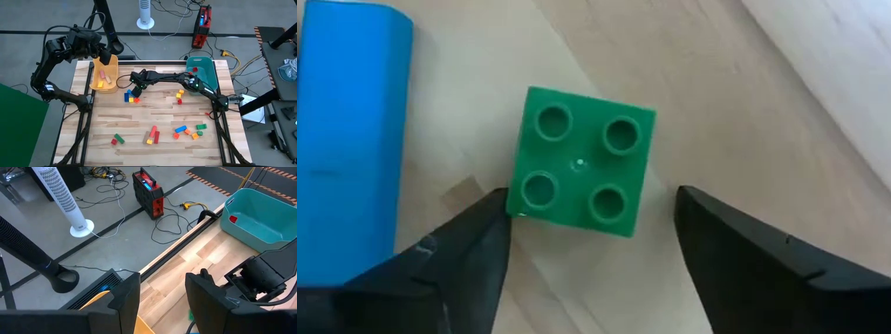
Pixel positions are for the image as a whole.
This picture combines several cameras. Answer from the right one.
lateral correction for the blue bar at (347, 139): Left 61 millimetres.
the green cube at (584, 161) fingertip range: 33 millimetres.
